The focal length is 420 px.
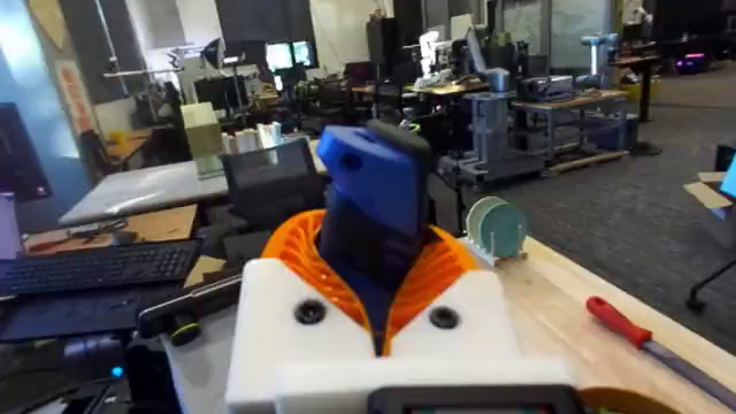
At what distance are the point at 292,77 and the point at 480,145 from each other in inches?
110.75

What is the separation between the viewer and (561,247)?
2844 mm

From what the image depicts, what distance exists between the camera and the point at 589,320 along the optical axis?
0.69 meters

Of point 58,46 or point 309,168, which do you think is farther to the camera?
point 58,46

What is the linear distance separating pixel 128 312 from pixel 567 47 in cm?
591.7

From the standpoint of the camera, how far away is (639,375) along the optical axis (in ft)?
1.85

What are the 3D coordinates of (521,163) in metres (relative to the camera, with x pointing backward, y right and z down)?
(-4.479, 1.577, -0.393)

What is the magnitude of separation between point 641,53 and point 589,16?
114.7cm

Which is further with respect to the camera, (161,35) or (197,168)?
(161,35)

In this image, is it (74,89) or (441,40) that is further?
(441,40)

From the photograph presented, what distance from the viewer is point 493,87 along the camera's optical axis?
4.57 m

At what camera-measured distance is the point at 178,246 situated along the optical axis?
1042 mm

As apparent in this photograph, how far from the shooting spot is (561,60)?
18.162 feet

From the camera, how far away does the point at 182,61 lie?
5139 mm

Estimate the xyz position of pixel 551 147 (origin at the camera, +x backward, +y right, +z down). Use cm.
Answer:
(-451.2, 191.0, -56.9)

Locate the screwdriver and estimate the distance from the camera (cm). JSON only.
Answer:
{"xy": [621, 321], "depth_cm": 63.9}

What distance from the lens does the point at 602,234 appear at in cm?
295.6

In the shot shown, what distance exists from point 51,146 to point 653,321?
3.29m
